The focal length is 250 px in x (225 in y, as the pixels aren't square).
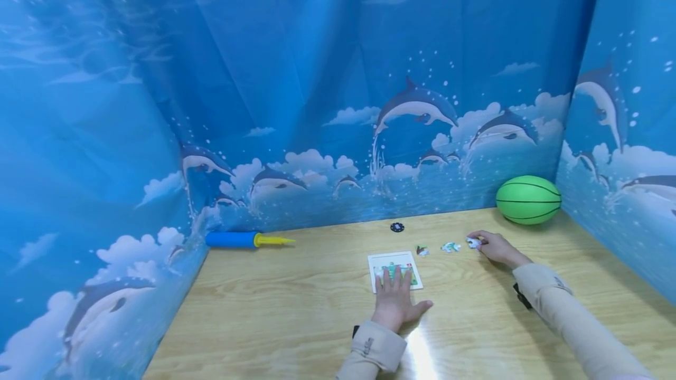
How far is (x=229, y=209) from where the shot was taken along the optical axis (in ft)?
2.417

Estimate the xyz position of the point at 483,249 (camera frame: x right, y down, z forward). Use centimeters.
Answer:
(32.0, 14.5, 55.3)

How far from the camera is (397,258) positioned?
2.033ft

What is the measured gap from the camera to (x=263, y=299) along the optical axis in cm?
59.0

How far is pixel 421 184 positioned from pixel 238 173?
0.495 m

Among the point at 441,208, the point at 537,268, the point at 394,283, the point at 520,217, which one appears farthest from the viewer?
the point at 441,208

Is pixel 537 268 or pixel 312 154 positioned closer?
pixel 537 268

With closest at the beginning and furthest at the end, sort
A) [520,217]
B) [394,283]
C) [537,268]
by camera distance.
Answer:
[537,268]
[394,283]
[520,217]

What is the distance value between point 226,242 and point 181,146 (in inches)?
12.11

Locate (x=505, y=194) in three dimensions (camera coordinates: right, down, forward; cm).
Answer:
(41.5, 1.1, 62.4)

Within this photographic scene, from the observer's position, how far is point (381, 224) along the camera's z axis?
728 millimetres

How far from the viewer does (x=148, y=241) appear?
1.763ft

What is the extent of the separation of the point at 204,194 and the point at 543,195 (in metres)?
0.852

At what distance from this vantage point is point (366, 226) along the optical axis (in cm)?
73.0

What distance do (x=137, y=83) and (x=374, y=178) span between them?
555 millimetres

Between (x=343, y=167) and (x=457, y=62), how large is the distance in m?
0.353

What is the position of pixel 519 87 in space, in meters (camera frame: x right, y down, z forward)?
(0.401, -0.252, 0.555)

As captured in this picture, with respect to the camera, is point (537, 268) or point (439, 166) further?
point (439, 166)

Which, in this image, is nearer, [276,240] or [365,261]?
[365,261]

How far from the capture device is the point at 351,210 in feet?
2.382

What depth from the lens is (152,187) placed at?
51.8 cm

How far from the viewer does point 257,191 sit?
68.2 centimetres

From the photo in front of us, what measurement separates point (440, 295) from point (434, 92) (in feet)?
1.598
